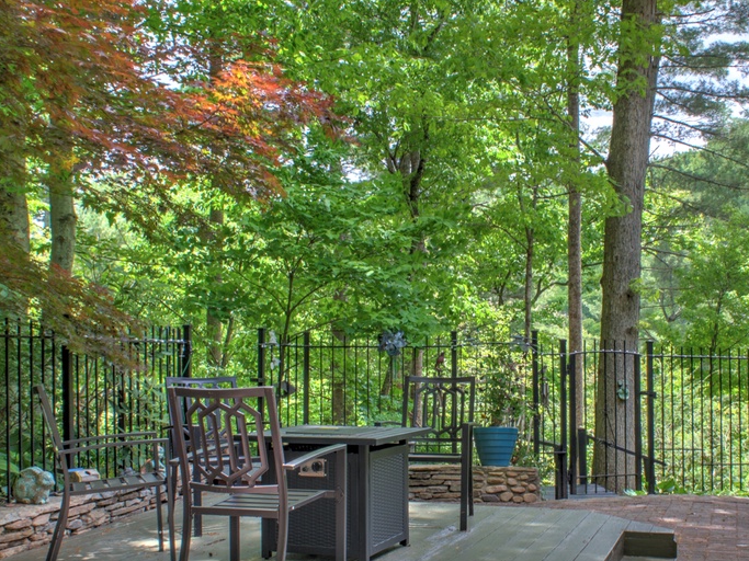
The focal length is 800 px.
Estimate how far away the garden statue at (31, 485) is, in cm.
477.3
